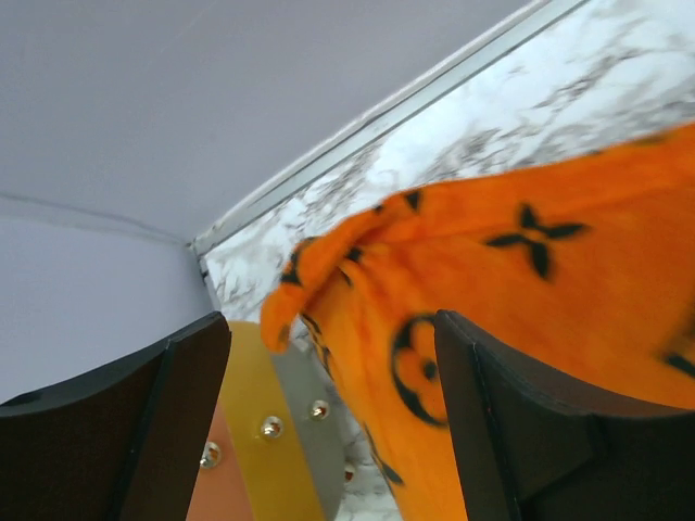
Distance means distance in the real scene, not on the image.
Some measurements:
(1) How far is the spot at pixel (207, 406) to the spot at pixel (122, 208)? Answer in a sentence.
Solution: The estimated distance from the spot at pixel (122, 208) to the spot at pixel (207, 406) is 49.8 centimetres.
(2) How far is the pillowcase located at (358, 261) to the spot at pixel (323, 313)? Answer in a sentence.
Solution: The estimated distance from the spot at pixel (323, 313) to the pillowcase located at (358, 261) is 4.1 centimetres.
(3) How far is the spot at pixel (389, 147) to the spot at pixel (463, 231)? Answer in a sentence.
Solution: The estimated distance from the spot at pixel (463, 231) to the spot at pixel (389, 147) is 28.1 centimetres.
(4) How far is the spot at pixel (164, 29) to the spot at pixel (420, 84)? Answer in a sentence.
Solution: The estimated distance from the spot at pixel (420, 84) to the spot at pixel (164, 29) is 28.7 centimetres.
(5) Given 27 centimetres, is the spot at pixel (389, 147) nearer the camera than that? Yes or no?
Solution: No.
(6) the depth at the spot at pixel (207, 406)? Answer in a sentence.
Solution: In camera coordinates, the spot at pixel (207, 406) has a depth of 12.5 centimetres.
